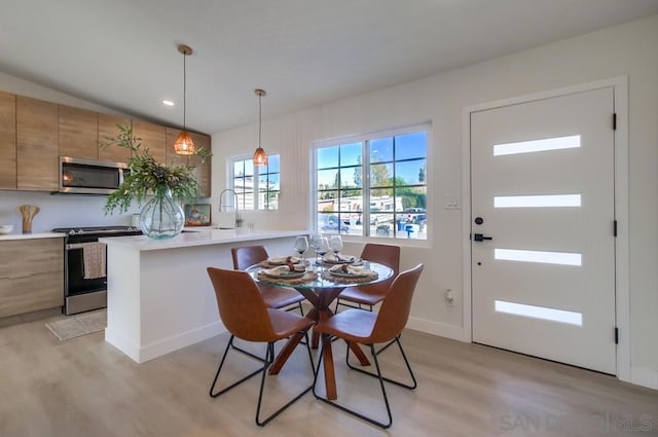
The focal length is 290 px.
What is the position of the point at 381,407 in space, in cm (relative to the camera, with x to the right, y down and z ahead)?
(32, 115, 177)

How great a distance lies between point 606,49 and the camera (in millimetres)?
2133

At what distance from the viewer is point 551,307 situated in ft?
7.66

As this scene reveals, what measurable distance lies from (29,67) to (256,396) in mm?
4433

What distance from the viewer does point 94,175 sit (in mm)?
3832

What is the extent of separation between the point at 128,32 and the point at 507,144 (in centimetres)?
350

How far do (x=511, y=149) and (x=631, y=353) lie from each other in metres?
1.69

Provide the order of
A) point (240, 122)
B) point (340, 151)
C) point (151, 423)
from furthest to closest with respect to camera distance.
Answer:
point (240, 122)
point (340, 151)
point (151, 423)

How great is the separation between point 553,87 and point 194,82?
141 inches

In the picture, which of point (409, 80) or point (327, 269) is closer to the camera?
point (327, 269)

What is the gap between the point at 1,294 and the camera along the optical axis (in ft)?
10.0

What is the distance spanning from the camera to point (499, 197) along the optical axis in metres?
2.55

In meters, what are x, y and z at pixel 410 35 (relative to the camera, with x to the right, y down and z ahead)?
(0.65, -1.46, 2.33)

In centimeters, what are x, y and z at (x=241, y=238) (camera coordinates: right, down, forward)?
(-86, 19, 288)

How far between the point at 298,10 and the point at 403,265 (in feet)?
8.00

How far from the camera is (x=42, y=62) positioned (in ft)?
10.7

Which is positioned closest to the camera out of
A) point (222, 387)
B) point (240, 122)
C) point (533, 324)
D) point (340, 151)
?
point (222, 387)

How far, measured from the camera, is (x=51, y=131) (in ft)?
11.4

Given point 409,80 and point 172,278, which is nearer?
point 172,278

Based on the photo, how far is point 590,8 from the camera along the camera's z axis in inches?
76.7

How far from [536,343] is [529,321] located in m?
0.18

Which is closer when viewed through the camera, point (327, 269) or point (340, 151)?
point (327, 269)

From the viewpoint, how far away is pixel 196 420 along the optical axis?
167 cm
